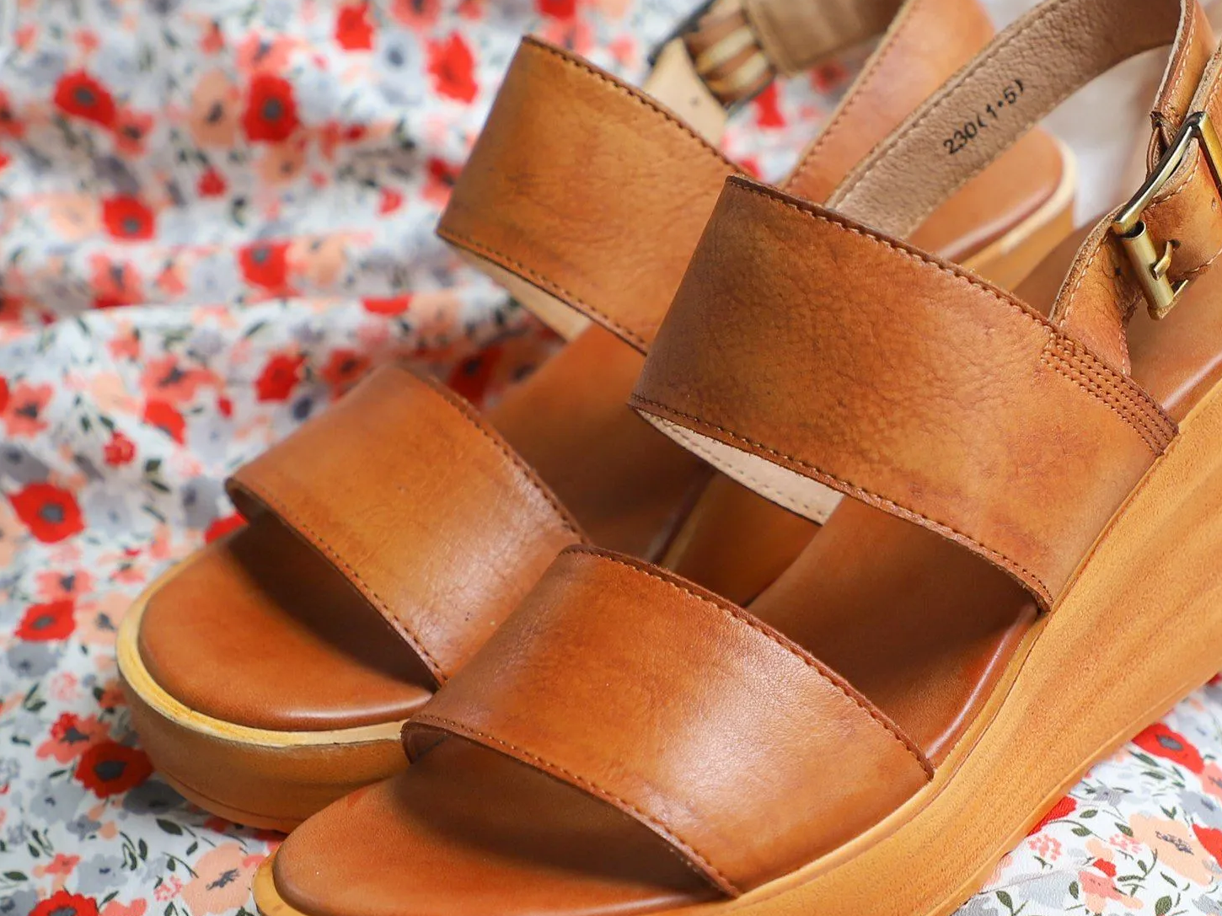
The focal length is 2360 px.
Operator: For this image, determine the depth of the thick rubber sole located at column 980, row 799.
Robot: 362 mm
Operator: Which object, the surface at column 431, row 129 or the surface at column 845, row 321, has more distance to the camera?
Robot: the surface at column 431, row 129
Operator: What is the distance between the camera and the surface at column 708, row 806?
Robot: 338 mm
Operator: For this image, is the camera closer to the surface at column 92, row 527 or not, when compared with the brass buckle located at column 1155, row 185? True or false?
Robot: false
Operator: How far are the brass buckle located at column 1155, row 185 and the surface at column 708, row 806 from each other?
Robot: 119 mm
